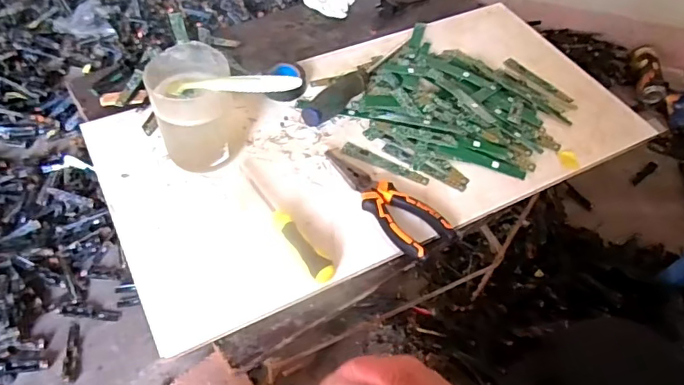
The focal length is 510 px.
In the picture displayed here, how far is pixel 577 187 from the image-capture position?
106.7 cm

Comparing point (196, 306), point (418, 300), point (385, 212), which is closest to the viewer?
point (196, 306)

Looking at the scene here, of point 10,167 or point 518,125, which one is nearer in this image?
point 518,125

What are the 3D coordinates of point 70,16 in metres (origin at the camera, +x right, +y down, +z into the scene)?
(-0.685, -0.443, 1.294)

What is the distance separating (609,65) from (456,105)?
0.859m

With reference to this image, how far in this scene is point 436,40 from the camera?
67.0 centimetres

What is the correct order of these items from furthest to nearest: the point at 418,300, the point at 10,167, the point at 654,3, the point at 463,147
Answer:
the point at 654,3, the point at 10,167, the point at 418,300, the point at 463,147

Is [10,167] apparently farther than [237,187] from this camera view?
Yes

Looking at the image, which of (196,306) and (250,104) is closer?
(196,306)

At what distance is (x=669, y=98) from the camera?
1.178m

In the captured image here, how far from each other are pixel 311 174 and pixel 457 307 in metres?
0.502

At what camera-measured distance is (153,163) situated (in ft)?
1.693

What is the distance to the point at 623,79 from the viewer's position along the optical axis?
122.8 centimetres

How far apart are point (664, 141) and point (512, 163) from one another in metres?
0.771

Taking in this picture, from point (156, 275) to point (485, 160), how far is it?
1.147 ft

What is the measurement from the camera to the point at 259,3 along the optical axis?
133.0cm

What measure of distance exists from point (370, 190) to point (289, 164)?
0.091 metres

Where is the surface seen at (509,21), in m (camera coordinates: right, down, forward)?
(0.228, -0.231, 0.699)

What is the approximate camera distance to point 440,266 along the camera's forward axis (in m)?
0.945

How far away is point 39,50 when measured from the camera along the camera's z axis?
120.7 centimetres

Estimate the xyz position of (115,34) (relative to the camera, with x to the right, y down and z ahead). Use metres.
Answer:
(-0.570, -0.395, 1.291)

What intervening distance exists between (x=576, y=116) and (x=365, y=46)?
0.268 m

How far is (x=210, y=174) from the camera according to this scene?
0.515 meters
